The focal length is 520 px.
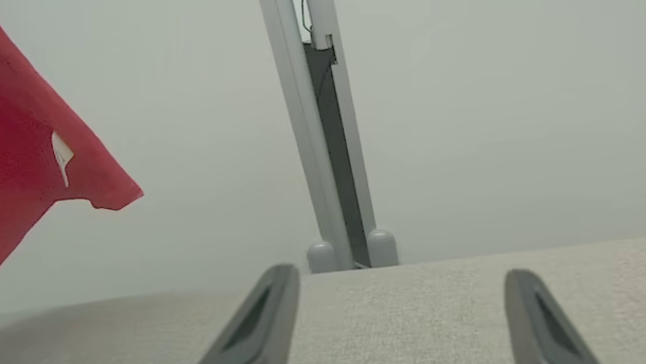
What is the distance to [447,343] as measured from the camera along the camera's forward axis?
26.7 centimetres

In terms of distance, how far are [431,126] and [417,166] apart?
0.176 ft

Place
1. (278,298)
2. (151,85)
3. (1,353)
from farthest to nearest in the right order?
(151,85) → (1,353) → (278,298)

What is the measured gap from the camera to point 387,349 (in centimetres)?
27.3

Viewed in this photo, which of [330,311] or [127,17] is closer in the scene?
[330,311]

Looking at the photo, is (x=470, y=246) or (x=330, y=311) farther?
(x=470, y=246)

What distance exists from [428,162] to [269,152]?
0.675 feet

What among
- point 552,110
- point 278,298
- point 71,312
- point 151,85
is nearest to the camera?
point 278,298

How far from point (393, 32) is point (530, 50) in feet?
0.538

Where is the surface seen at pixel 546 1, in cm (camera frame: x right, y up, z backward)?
(25.5, 20.5, -60.7)

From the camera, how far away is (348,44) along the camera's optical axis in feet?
2.187

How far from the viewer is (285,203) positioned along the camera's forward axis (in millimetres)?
735

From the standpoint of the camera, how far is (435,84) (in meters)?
0.660

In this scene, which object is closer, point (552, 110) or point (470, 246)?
point (552, 110)

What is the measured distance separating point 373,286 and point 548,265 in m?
0.121

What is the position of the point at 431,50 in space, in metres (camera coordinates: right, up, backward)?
(0.131, 0.155, -0.649)

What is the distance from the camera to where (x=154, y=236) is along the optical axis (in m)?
0.780

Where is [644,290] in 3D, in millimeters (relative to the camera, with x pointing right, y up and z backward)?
(189, -60, -274)

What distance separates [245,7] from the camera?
0.668m

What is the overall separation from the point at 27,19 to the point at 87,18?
7.4cm

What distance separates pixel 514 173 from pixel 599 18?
20.0cm

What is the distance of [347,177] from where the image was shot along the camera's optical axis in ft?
2.385

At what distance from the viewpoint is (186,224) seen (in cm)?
76.6
